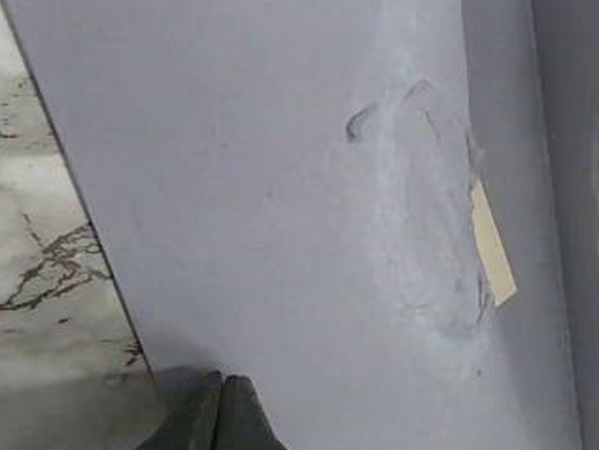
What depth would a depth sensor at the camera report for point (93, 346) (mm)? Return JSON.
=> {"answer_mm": 135}
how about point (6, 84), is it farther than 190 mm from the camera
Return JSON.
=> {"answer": false}
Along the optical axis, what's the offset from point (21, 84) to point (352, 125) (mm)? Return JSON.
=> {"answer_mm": 36}
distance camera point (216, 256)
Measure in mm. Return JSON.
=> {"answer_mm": 145}
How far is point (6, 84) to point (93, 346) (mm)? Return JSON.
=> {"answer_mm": 49}
